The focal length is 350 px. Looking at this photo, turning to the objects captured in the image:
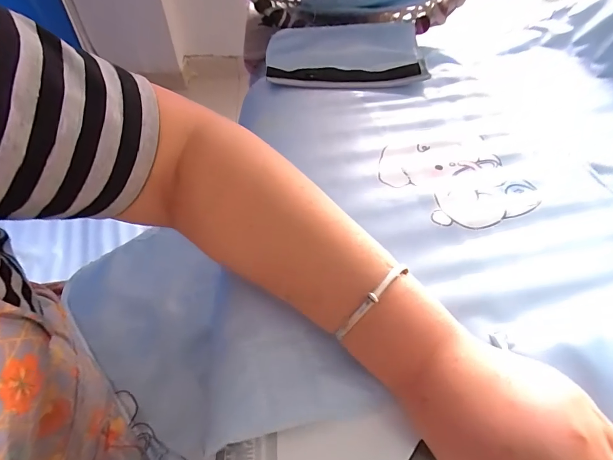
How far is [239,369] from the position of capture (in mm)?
233

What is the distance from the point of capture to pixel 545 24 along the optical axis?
0.543m

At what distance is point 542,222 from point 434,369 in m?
0.202

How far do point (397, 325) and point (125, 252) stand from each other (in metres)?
0.385

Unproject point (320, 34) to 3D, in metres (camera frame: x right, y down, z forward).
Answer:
(0.020, -0.282, 0.514)

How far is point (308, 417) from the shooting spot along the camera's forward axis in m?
0.213

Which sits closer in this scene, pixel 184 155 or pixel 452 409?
pixel 452 409

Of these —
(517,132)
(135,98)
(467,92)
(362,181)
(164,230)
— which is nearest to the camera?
(135,98)

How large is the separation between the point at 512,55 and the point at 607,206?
30.0 cm

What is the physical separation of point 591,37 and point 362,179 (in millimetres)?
451

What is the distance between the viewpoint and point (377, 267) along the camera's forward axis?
0.213 metres

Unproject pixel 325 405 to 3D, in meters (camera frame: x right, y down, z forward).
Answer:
(0.012, 0.109, 0.217)

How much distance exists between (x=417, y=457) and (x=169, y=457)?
23.8 centimetres

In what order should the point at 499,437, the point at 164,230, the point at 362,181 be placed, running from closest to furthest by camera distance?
the point at 499,437 → the point at 362,181 → the point at 164,230

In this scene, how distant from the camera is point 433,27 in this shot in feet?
1.706

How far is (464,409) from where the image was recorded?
174 mm

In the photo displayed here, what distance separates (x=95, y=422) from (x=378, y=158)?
33.8 cm

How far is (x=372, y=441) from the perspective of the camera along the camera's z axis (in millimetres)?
209

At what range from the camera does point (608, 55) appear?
48.4 centimetres

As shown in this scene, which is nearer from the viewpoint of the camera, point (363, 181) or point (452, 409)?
point (452, 409)

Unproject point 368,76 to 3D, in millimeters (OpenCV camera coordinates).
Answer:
(81, -200, 463)

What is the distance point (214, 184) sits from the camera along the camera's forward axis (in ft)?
0.722

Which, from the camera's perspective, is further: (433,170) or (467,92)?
(467,92)
